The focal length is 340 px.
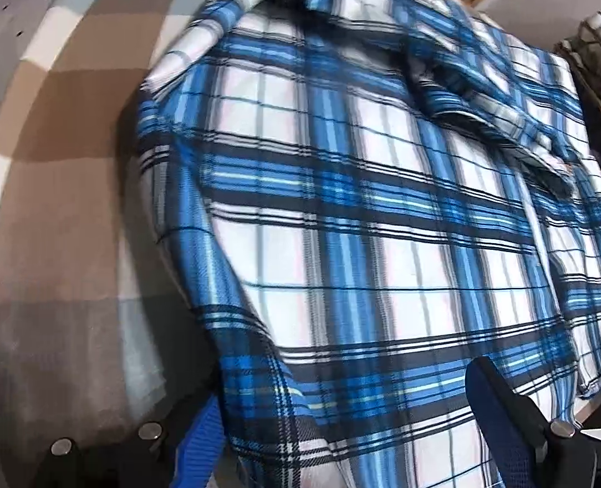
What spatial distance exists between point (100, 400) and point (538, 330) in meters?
0.261

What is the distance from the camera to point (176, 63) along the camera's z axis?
0.519ft

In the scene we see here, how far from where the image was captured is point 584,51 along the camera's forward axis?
962 millimetres

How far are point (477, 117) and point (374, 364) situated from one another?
0.212m

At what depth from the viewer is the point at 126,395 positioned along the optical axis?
10.4cm

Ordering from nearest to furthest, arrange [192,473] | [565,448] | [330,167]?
1. [565,448]
2. [192,473]
3. [330,167]

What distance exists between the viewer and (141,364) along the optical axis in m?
0.111

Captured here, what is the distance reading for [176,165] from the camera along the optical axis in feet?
0.395

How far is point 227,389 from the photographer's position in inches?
3.80

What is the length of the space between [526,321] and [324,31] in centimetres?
26.2

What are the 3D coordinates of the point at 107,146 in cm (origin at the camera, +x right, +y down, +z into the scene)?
(-9.1, -4.6, 13.7)

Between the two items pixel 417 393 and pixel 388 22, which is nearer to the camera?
pixel 417 393

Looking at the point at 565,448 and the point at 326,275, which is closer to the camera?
the point at 565,448

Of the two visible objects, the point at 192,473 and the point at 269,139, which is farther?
the point at 269,139

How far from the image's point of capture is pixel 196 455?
74mm

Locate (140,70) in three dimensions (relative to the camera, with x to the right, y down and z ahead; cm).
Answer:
(-9.1, -9.6, 15.8)

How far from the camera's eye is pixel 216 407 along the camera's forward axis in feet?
0.305

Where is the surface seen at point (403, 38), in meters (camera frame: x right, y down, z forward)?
(0.073, -0.163, 0.225)

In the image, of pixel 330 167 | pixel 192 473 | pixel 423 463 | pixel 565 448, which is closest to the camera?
pixel 565 448

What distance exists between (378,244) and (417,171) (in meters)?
0.067

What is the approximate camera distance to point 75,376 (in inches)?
3.89

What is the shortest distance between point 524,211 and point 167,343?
277mm

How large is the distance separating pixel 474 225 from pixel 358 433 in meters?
0.155
